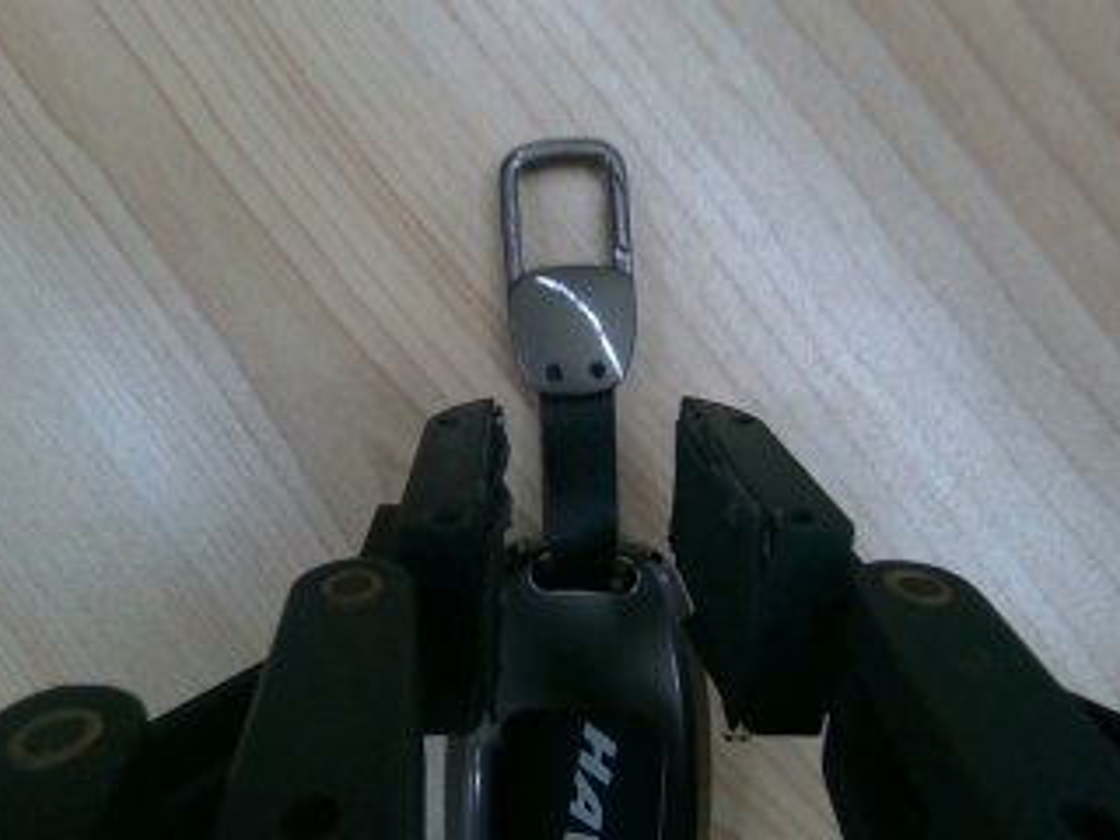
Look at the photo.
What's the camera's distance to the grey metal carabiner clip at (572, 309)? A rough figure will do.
about 12 cm
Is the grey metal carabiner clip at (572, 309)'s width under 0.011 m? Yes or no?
no
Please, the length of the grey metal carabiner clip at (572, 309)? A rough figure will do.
about 4 cm
